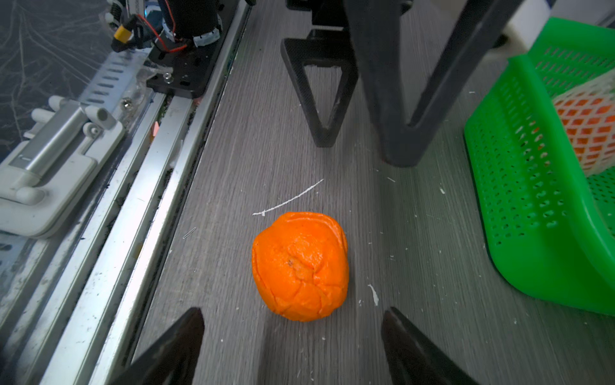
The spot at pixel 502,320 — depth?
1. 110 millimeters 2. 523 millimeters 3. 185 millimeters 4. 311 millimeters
3. 185 millimeters
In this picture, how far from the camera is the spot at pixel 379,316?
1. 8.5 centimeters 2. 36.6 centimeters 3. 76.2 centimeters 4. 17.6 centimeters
4. 17.6 centimeters
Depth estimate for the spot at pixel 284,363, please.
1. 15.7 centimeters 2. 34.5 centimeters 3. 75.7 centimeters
1. 15.7 centimeters
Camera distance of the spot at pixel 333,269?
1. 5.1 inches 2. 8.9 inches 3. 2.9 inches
1. 5.1 inches
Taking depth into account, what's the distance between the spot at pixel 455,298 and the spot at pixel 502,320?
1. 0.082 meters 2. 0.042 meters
2. 0.042 meters
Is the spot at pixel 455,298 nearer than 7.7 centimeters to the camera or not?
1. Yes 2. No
2. No
